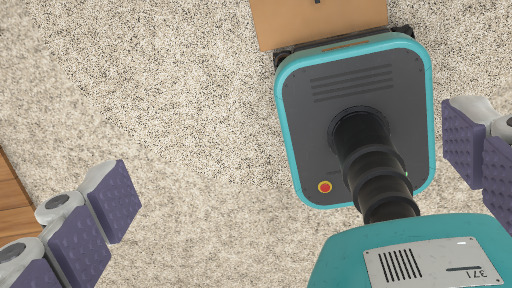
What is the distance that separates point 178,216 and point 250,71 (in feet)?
2.405

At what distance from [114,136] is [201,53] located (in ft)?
1.649

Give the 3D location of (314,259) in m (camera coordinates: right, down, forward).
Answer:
(0.267, 0.526, 1.823)

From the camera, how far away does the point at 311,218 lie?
1722 millimetres

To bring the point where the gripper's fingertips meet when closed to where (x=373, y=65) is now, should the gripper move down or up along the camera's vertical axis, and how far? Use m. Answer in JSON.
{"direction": "up", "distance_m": 0.235}

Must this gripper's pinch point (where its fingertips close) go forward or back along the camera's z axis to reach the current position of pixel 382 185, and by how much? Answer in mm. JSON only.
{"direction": "forward", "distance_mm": 749}

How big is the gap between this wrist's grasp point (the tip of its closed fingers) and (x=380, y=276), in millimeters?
534

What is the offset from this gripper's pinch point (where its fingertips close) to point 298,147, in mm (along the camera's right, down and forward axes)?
(130, 7, 1156)

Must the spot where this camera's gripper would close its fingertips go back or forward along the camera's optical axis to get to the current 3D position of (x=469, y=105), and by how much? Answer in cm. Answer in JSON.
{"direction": "back", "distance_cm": 2.5}

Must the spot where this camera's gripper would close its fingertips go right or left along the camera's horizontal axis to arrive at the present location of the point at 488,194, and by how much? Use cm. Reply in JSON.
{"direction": "right", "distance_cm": 5.7}

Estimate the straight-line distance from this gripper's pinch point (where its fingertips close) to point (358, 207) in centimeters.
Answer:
87.8

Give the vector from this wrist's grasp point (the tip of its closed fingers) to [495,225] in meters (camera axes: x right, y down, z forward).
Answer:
(0.393, 0.132, 0.521)

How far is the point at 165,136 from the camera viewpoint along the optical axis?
5.204ft

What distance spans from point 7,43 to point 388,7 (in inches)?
53.15

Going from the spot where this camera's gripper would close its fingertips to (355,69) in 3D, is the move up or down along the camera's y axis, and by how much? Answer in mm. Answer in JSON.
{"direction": "up", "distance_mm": 225}

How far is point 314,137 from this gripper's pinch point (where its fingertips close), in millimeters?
1152

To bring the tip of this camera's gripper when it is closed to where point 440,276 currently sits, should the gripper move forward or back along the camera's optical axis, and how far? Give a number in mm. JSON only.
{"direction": "forward", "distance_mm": 433}

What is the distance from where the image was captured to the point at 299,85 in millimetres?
1213

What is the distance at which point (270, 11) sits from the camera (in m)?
1.339

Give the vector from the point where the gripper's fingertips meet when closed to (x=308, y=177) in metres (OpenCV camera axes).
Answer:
(0.169, 0.109, 1.204)
